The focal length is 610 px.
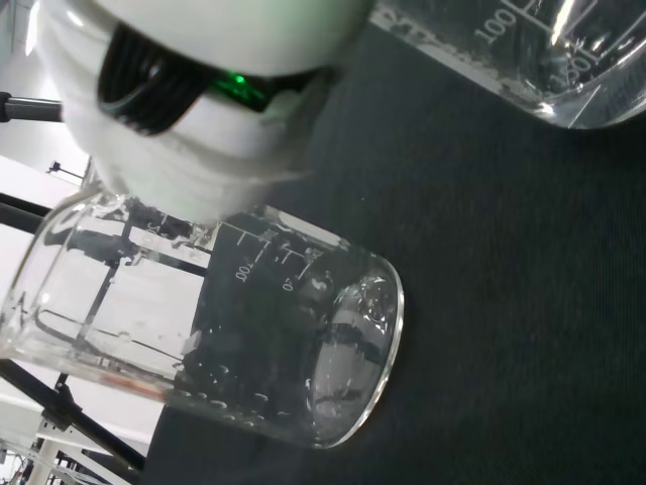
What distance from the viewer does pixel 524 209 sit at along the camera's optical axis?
147 mm

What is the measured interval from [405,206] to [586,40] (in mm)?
102

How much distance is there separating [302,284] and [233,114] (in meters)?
0.09

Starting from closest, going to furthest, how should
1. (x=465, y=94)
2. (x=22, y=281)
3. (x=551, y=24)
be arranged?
(x=551, y=24) → (x=22, y=281) → (x=465, y=94)

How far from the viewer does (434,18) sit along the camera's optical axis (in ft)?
0.37

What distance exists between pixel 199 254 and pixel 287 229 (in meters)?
0.03

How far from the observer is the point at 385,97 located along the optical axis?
0.906ft

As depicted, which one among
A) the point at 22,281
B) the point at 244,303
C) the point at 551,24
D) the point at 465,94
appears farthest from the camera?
the point at 465,94

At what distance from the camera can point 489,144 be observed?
174 mm

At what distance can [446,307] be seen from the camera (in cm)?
16.0

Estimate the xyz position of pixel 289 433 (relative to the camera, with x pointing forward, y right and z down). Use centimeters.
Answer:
(17.4, -1.0, 5.4)

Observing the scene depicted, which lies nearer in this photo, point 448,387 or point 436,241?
point 448,387

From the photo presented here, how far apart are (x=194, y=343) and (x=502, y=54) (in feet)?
0.33

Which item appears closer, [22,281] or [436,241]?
[22,281]

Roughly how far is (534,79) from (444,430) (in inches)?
3.07

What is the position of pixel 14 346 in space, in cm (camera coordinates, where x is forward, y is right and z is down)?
(14.8, -7.4, 2.4)

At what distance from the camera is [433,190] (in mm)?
194

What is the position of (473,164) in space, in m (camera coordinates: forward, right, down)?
(0.178, 0.042, -0.023)

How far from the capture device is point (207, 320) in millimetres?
161

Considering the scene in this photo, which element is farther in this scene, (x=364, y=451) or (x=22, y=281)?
(x=364, y=451)

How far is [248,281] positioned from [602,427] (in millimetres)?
94

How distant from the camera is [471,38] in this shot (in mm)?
115

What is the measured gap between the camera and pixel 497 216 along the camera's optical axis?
156 mm
